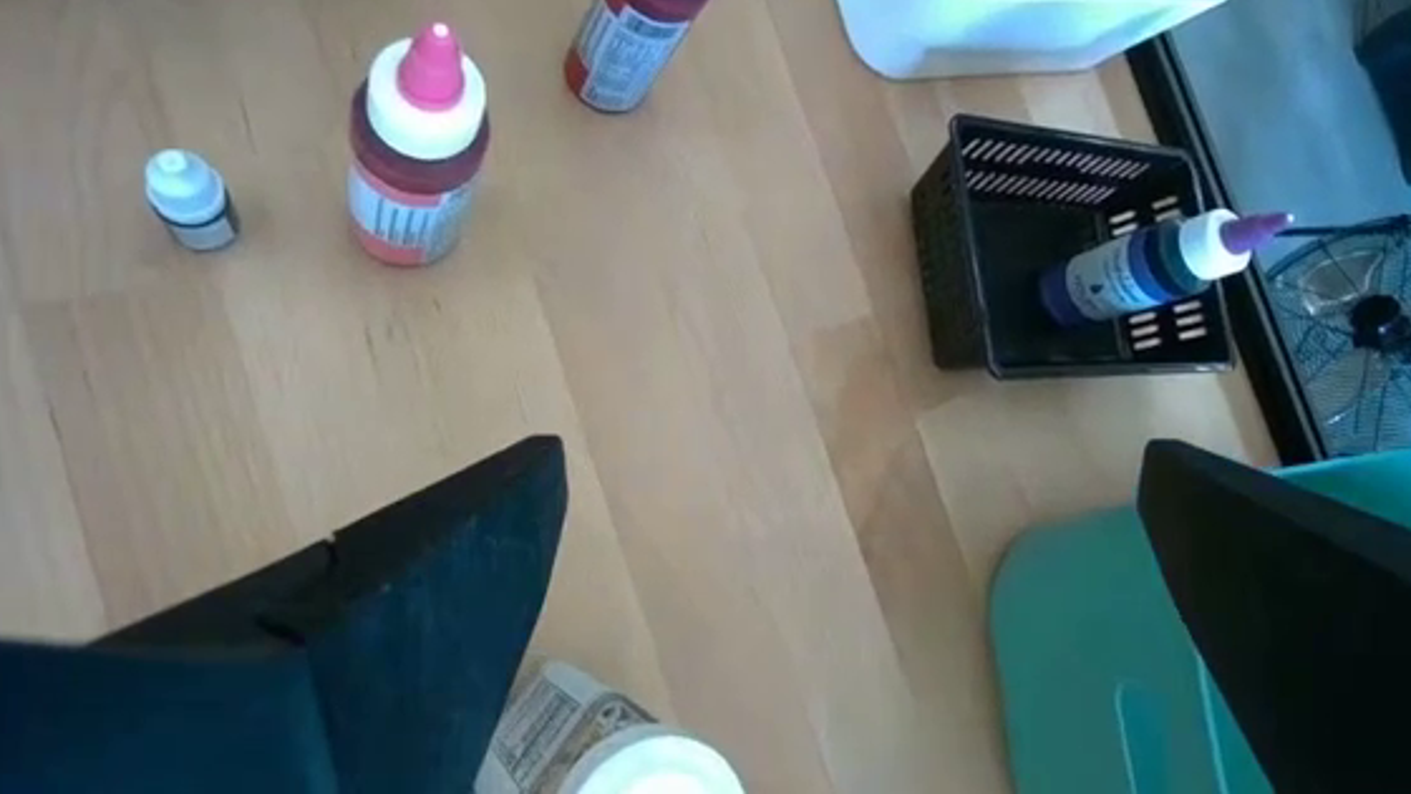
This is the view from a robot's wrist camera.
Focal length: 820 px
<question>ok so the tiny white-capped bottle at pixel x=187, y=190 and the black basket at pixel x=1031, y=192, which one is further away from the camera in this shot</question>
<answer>the black basket</answer>
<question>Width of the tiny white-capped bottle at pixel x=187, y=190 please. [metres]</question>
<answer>around 0.019 metres</answer>
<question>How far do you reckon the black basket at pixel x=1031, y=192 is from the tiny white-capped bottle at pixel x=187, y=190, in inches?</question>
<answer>around 13.6 inches</answer>
